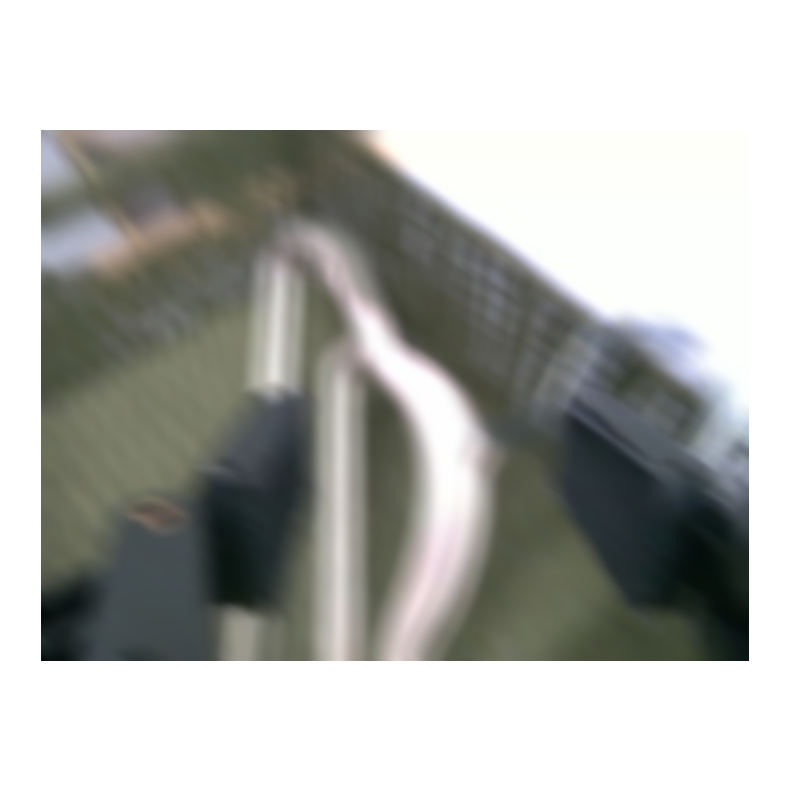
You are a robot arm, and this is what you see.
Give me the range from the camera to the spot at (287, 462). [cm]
Around 8.5 centimetres
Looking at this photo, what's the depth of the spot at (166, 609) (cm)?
Around 5.1 centimetres
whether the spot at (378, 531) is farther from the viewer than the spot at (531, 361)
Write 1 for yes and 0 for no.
1
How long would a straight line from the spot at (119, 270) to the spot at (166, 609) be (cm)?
Around 29.1 centimetres
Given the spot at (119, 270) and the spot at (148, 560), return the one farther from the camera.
The spot at (119, 270)
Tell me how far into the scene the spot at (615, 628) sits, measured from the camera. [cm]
Around 21.9 centimetres
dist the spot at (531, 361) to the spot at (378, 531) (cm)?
Around 11.6 centimetres
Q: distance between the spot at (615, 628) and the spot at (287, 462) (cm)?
Around 20.2 centimetres
